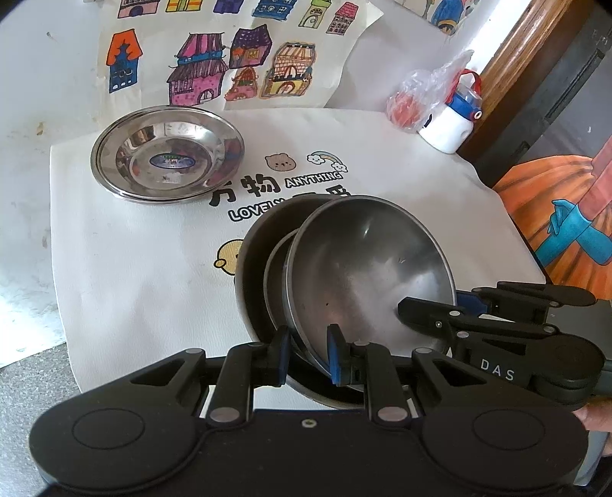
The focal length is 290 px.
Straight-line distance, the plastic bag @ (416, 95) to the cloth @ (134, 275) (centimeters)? about 54.9 centimeters
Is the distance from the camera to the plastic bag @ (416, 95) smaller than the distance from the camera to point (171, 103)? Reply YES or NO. NO
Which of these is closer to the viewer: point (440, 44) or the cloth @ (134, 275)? the cloth @ (134, 275)
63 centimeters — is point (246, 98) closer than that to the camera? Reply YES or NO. YES
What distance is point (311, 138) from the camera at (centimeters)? about 39.1 centimeters
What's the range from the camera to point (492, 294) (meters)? about 0.174 meters
